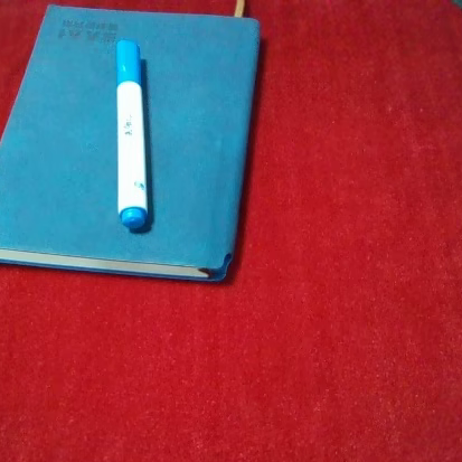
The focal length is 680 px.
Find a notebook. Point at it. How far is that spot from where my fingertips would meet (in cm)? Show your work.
Where the fingertips would meet: at (213, 438), depth: about 12.4 cm
Notebook: at (55, 168), depth: about 40.9 cm
Ahead = object depth - fingertip depth = 40.9 - 12.4 = 28.5 cm
Right of the fingertips: about -8.7 cm
Down from the fingertips: about -9.3 cm
Straight-line distance = sqrt(ahead^2 + right^2 + down^2) = sqrt(28.5^2 + (-8.7)^2 + (-9.3)^2) = 31.2 cm
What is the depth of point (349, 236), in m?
0.396
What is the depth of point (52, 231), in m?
0.385
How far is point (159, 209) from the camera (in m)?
0.391
